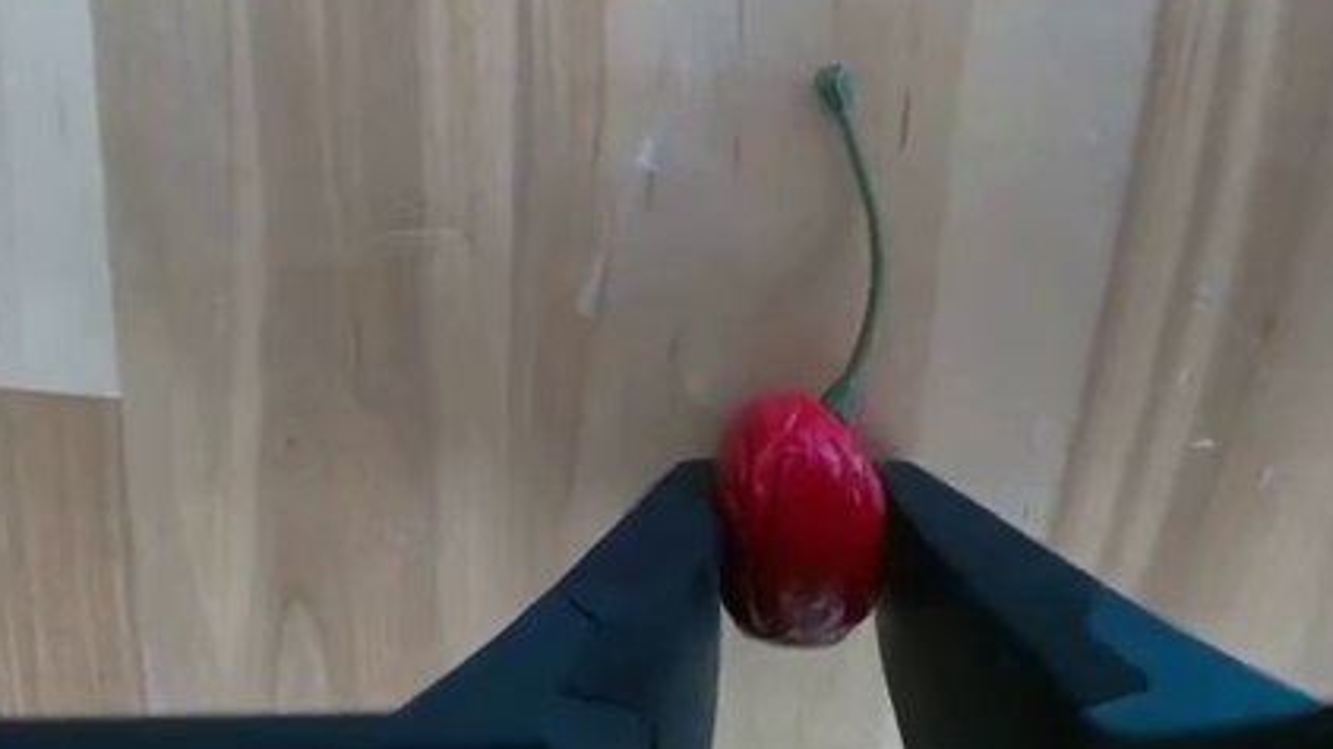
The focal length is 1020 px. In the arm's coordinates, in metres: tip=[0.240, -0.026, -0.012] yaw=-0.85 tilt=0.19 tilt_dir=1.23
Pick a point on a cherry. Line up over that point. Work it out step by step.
Cherry: at (800, 516)
Going straight down, the gripper lands at: (804, 502)
Error right in the picture ≈ 0.000 m
Error up in the picture ≈ 0.004 m
Picture right, in the arm's axes = (cos(yaw), sin(yaw)) = (cos(-0.85), sin(-0.85)) = (0.660, -0.751)
Picture up, in the arm's axes = (-sin(yaw), cos(yaw)) = (0.751, 0.660)
Move = error right * picture right + error up * picture up = 0.000 * (0.660, -0.751) + 0.004 * (0.751, 0.660) = (0.003, 0.003) m
Goal = tip + move = (0.240, -0.026) + (0.003, 0.003) = (0.243, -0.023) m
Length of the move = sqrt(0.003^2 + 0.003^2) = 0.004 m
Lined up to begin with (within 0.02 m)? 0.004 < 0.02, so yes
